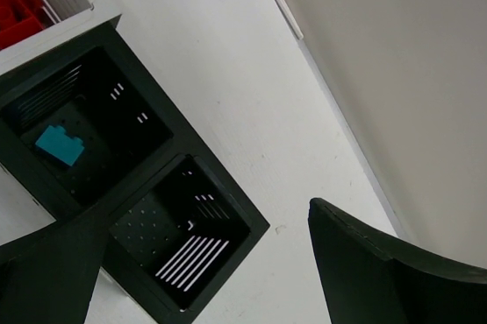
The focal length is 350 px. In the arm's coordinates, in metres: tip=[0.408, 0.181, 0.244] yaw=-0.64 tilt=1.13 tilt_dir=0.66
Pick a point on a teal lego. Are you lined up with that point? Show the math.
Teal lego: pixel (60, 144)
Spot straight below the gripper: (104, 220)
Offset right in the picture ≈ -0.049 m
Offset up in the picture ≈ 0.056 m
Picture right, in the arm's axes = (cos(yaw), sin(yaw)) = (cos(-0.64), sin(-0.64)) = (0.802, -0.597)
Picture up, in the arm's axes = (-sin(yaw), cos(yaw)) = (0.597, 0.802)
Move = offset right × picture right + offset up × picture up = -0.049 × (0.802, -0.597) + 0.056 × (0.597, 0.802) = (-0.006, 0.074) m
Target = tip + move = (0.408, 0.181) + (-0.006, 0.074) = (0.402, 0.255) m
Length of the move = √((-0.006)² + 0.074²) = 0.074 m
Lined up (within 0.02 m)? 0.074 ≥ 0.02, so no
